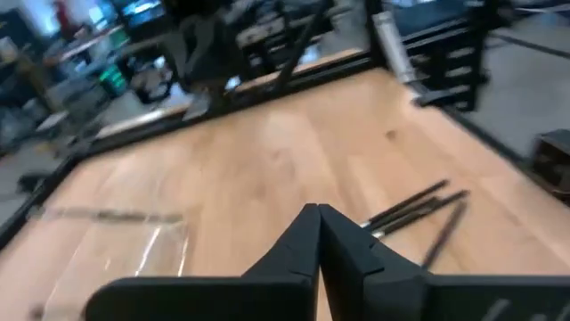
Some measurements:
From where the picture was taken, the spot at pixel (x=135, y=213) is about 0.44 m away.
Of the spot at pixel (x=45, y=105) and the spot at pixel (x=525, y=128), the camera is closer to the spot at pixel (x=525, y=128).
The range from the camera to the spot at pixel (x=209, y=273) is 0.32 m.
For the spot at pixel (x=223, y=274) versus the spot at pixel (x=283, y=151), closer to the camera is the spot at pixel (x=223, y=274).
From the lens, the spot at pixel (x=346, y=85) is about 0.60 m away.
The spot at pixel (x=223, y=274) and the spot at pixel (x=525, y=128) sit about 1.83 m from each other.
